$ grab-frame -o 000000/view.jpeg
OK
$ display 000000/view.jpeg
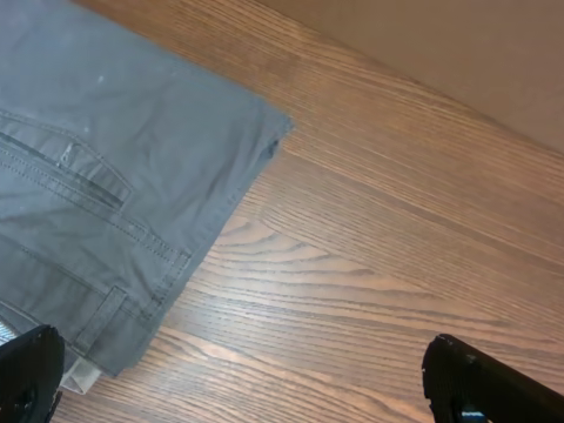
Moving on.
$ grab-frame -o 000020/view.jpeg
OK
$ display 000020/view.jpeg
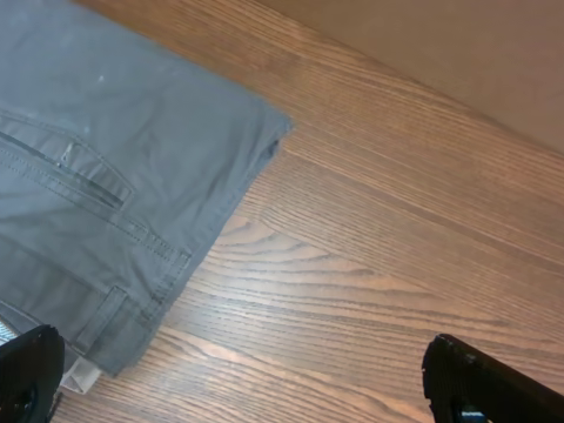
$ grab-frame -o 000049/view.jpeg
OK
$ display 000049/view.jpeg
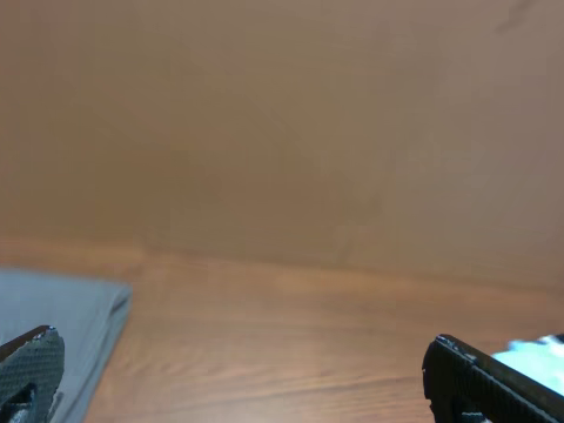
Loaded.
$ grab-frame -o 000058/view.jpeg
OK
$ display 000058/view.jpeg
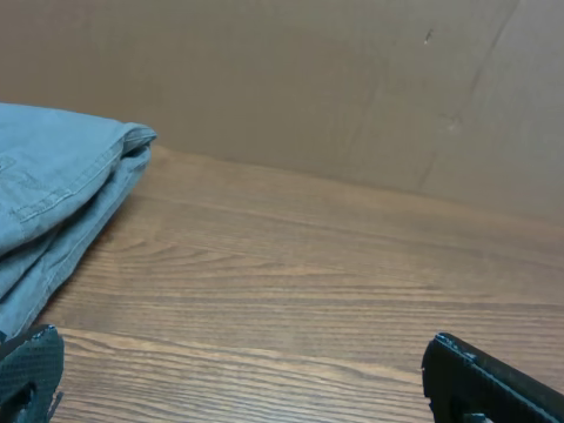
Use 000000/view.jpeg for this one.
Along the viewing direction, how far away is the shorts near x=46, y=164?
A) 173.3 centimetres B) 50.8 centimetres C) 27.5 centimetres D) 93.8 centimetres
C

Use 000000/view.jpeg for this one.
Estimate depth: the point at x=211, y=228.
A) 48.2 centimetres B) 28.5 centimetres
B

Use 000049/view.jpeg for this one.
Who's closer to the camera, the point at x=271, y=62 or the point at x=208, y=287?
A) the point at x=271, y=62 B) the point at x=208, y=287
A

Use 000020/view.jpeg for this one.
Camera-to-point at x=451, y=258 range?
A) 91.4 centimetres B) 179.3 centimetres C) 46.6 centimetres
C

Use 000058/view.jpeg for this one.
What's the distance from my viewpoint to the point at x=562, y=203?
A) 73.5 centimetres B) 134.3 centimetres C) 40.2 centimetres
A

